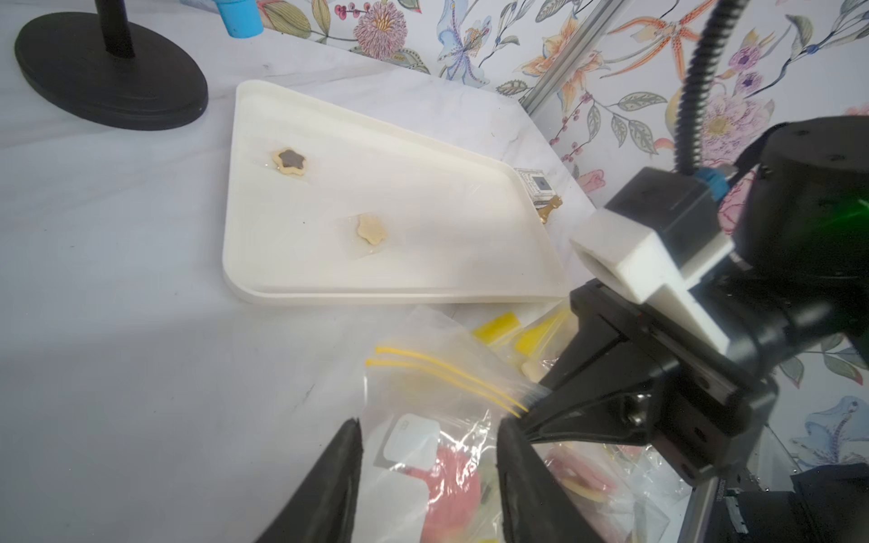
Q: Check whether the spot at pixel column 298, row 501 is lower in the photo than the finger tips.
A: yes
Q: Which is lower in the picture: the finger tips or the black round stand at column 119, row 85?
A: the finger tips
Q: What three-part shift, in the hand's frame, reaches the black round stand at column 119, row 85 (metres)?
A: left 0.239 meters, up 0.098 meters and forward 0.204 meters
